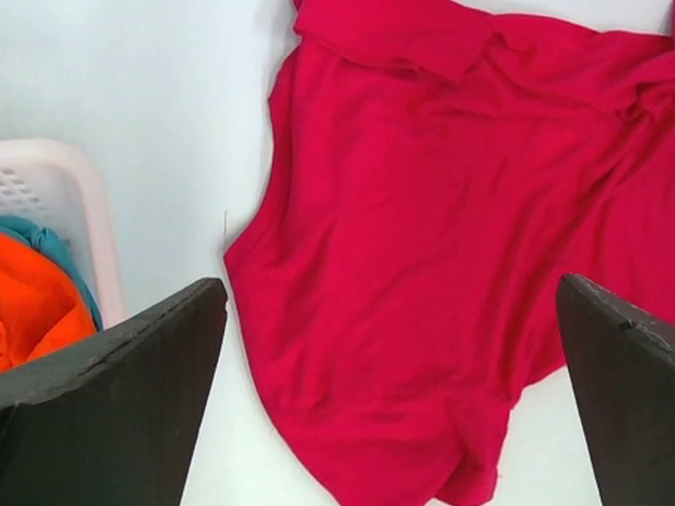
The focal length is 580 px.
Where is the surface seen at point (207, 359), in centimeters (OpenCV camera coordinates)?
(-3.0, 2.4, 13.9)

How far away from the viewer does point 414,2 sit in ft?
1.662

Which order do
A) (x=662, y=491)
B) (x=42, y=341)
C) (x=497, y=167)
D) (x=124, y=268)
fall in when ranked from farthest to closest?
(x=497, y=167) → (x=124, y=268) → (x=42, y=341) → (x=662, y=491)

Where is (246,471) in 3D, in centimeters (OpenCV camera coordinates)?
(-6.8, 16.6, 46.1)

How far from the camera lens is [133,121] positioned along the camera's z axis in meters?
0.470

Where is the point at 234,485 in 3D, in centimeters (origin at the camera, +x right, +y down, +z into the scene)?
(-7.7, 17.6, 45.9)

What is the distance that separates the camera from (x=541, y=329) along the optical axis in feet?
1.649

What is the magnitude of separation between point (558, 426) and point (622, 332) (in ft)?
1.488

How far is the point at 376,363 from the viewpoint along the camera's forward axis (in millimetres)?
480

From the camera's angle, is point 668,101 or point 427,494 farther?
point 668,101

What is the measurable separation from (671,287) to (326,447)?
0.359 m

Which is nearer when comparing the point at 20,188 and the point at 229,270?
the point at 20,188

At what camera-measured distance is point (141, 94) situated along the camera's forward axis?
473mm

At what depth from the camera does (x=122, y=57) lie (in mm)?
473

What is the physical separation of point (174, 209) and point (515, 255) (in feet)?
0.954

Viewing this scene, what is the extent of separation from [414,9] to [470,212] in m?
0.189

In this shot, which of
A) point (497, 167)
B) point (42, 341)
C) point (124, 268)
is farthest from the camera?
point (497, 167)

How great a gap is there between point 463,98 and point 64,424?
0.483 metres

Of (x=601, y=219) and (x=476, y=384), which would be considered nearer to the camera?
(x=476, y=384)

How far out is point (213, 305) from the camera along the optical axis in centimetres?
14.4

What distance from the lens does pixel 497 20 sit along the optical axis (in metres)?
0.520

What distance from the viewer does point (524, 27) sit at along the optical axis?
528mm

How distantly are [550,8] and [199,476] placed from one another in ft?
1.731
